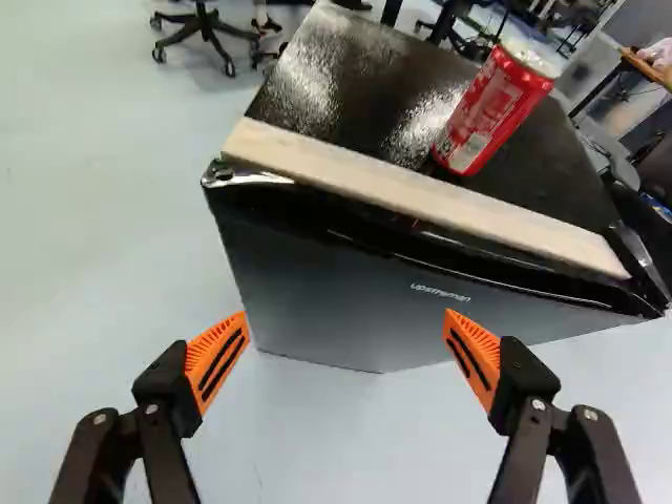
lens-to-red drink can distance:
0.215 m
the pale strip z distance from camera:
0.234 m
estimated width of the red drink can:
0.057 m
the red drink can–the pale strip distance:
0.094 m
